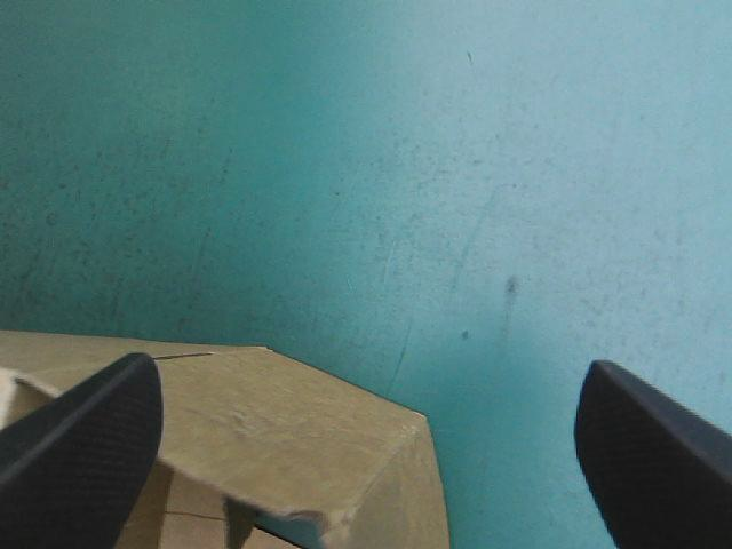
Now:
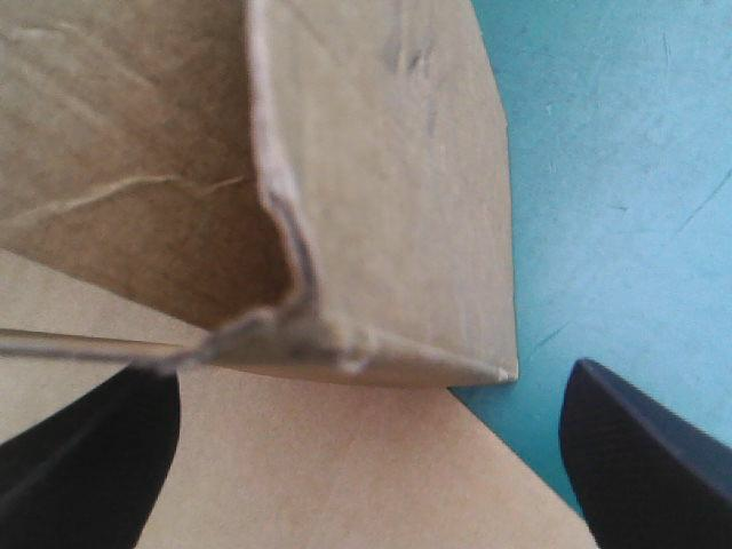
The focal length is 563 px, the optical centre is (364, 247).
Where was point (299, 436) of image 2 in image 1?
out of view
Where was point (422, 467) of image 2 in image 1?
out of view
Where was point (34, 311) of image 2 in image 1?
out of view
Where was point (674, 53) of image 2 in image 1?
[358, 285]
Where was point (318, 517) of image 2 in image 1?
out of view
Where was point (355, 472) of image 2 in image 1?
out of view
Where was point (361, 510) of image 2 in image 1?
out of view
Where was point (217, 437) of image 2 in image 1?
out of view
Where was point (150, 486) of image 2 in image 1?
on the gripper
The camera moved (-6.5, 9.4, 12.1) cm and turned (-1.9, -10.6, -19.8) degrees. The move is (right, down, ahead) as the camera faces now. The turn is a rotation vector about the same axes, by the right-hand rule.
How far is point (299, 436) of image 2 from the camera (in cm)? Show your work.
Same point in image 1: out of view, so can't triangulate
Depth ≈ 22.8 cm
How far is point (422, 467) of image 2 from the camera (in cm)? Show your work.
Same point in image 1: out of view, so can't triangulate
Depth ≈ 21.0 cm
